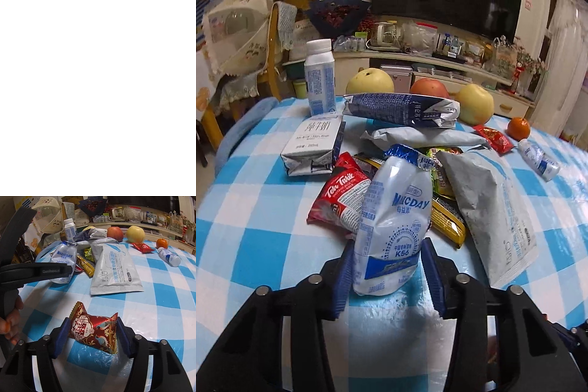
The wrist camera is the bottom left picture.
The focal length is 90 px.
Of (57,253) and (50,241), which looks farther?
(50,241)

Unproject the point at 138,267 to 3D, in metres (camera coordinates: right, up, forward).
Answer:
(0.100, 0.065, 0.205)

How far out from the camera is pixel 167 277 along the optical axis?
0.568ft

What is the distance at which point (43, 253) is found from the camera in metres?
0.39

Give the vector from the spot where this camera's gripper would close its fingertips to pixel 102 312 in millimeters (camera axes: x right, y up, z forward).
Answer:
(12, 11, 11)

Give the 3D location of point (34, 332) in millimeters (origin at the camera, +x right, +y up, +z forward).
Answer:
(-109, -66, 123)

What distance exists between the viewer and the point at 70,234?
0.33 meters

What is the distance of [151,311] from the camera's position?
12.7cm

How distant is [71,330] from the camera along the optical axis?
0.357 ft

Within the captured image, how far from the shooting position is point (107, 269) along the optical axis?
6.39 inches

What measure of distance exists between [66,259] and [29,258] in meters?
1.60

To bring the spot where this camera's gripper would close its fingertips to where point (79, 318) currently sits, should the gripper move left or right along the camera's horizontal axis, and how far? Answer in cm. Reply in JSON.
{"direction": "left", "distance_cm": 1.9}

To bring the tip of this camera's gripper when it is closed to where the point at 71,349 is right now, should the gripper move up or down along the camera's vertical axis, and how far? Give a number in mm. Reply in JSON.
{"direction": "down", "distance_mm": 36}

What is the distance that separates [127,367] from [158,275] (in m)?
0.19

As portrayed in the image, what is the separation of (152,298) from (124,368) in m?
0.12

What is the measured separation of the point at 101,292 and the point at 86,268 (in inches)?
3.00

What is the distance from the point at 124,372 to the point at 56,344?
0.282 ft

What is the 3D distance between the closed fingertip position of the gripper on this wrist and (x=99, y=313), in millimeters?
15

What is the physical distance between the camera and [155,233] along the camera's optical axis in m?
0.93

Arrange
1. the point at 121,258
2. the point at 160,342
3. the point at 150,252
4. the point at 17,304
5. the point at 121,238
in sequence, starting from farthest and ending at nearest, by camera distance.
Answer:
the point at 121,238 > the point at 150,252 > the point at 121,258 > the point at 17,304 > the point at 160,342

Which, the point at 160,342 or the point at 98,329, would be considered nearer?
the point at 160,342

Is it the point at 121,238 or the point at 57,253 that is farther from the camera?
the point at 121,238

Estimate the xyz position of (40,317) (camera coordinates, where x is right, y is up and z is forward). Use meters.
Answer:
(-0.103, -0.043, 0.143)

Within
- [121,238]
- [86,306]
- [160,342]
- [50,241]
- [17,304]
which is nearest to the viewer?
[160,342]

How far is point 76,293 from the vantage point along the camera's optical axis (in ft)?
0.56

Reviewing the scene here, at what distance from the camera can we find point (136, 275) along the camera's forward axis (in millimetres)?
165

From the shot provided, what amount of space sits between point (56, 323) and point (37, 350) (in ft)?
0.28
